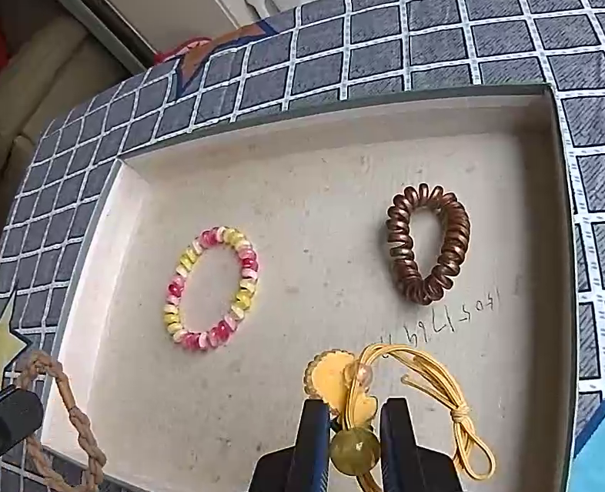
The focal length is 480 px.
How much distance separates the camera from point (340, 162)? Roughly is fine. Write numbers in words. Eleven inches.
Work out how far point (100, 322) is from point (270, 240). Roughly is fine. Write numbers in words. Five inches.
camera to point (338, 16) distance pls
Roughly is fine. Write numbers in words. Thirteen inches.
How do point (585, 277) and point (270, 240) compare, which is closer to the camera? Point (585, 277).
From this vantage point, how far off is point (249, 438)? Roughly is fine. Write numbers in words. Nine inches.
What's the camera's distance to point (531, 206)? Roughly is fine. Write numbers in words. Eight inches.
